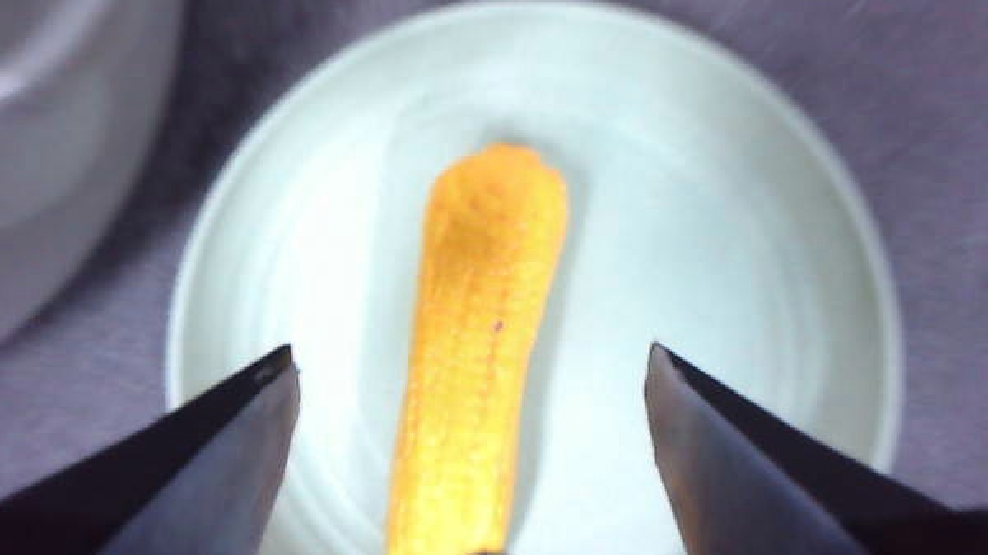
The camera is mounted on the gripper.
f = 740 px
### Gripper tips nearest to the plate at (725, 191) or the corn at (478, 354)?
The corn is closer.

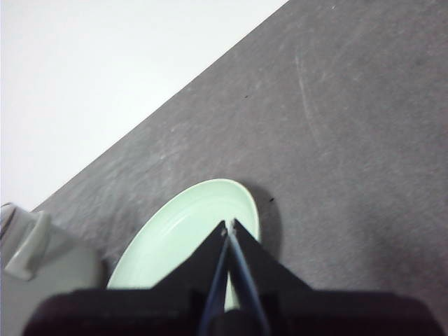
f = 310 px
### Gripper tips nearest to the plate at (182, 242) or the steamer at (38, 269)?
The plate is closer.

